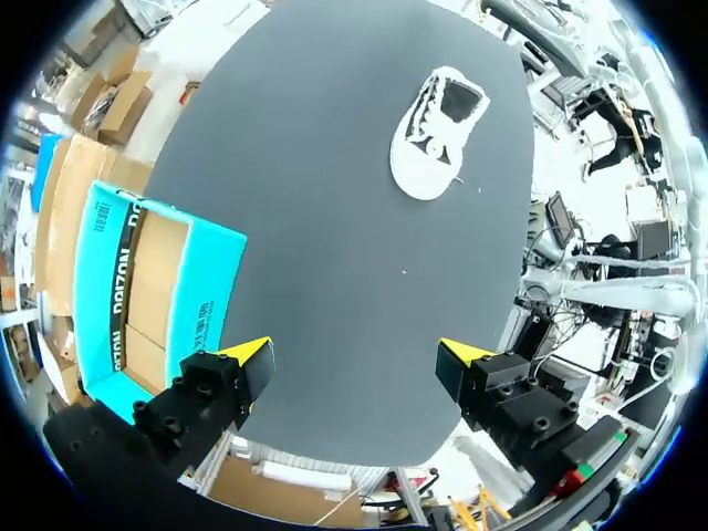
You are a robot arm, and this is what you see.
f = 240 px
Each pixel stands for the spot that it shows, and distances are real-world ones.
Between pixel (253, 388) and pixel (334, 378), the distance is 27.0 cm.
In this image, the depth of pixel (334, 378) is roughly 32.3 cm.
Pixel (410, 434) appears at a camera distance of 33.9 cm.
When pixel (214, 310) and pixel (259, 131) are compared by camera distance, the farther is pixel (259, 131).
By my estimate, pixel (373, 448) is 33.1 cm from the camera.
From the lens, pixel (446, 228) is about 33.9 cm away.
The vector from pixel (446, 228) to pixel (373, 448) has a length of 41.5 cm.
The depth of pixel (253, 388) is 8.4 cm.
